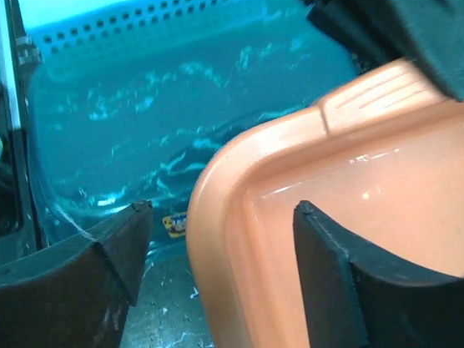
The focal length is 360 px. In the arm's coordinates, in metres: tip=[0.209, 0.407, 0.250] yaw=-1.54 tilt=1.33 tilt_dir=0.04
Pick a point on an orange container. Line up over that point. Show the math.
Orange container: pixel (456, 179)
Where the gripper would land: (220, 209)
Offset right in the picture ≈ 0.142 m
Offset up in the picture ≈ 0.038 m
Picture right, in the arm's axes = (cos(yaw), sin(yaw)) = (cos(-1.54), sin(-1.54)) = (0.031, -1.000)
Picture up, in the arm's axes = (-sin(yaw), cos(yaw)) = (1.000, 0.031)
Move = offset right * picture right + offset up * picture up = 0.142 * (0.031, -1.000) + 0.038 * (1.000, 0.031) = (0.042, -0.141) m
Goal = tip + move = (0.209, 0.407) + (0.042, -0.141) = (0.251, 0.266) m
Length of the move = sqrt(0.042^2 + (-0.141)^2) = 0.147 m
Lined up to begin with (within 0.02 m)? 0.147 >= 0.02, so no
